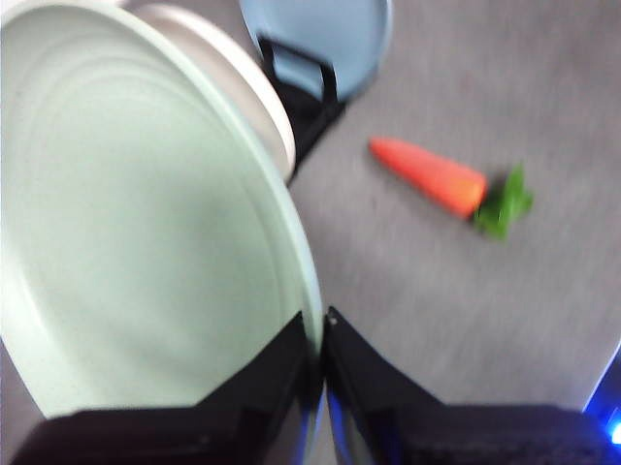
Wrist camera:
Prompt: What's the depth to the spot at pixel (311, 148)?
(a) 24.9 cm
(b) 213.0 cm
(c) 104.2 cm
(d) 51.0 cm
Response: (d)

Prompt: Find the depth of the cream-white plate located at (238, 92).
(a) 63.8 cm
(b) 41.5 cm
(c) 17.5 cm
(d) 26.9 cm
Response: (b)

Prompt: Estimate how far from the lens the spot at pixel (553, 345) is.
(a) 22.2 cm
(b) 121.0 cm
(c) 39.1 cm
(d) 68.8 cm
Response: (c)

